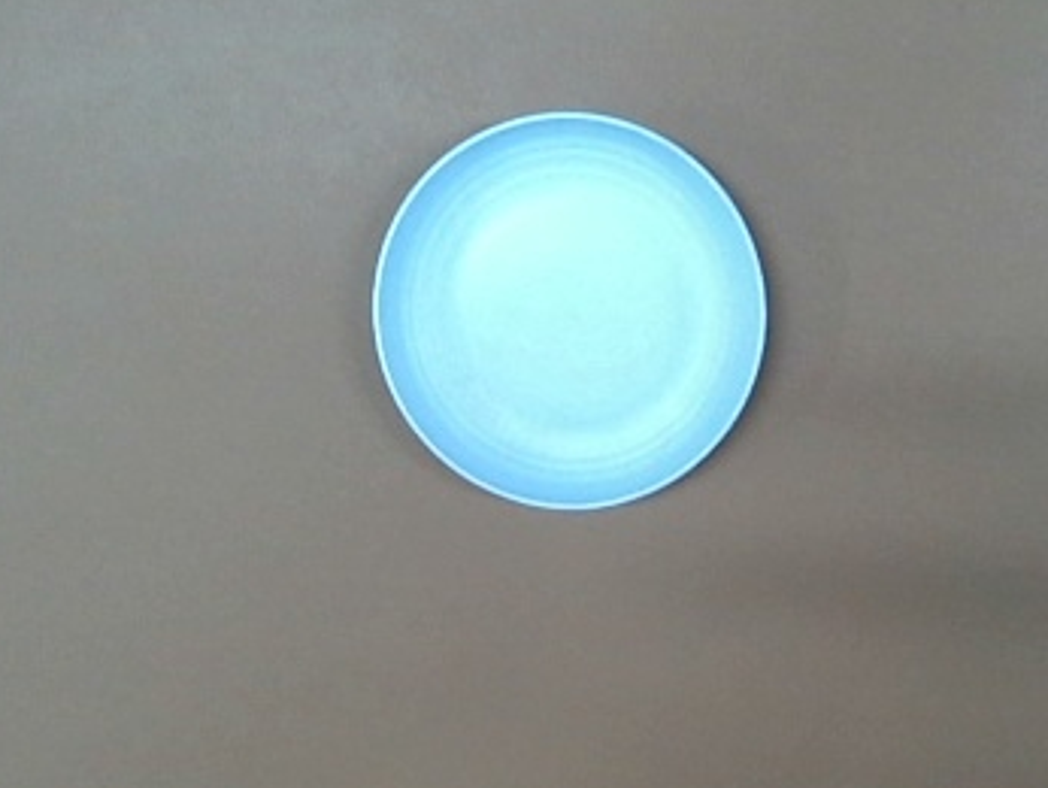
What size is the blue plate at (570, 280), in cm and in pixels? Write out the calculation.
Real size ≈ 20.0 cm
Opposite edges: (569, 113), (569, 507)
Size in the image = 507 - 113 = 394 px
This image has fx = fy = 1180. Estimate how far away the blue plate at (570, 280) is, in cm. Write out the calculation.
Depth = focal length · real size / size in the image = 1180 · 20.0 / 394 = 59.9 cm
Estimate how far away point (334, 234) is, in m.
0.614
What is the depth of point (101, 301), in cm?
62.7
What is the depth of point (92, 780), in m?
0.696
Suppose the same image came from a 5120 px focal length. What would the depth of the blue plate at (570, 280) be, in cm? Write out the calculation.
Depth = focal length · real size / size in the image = 5120 · 20.0 / 394 = 259.9 cm
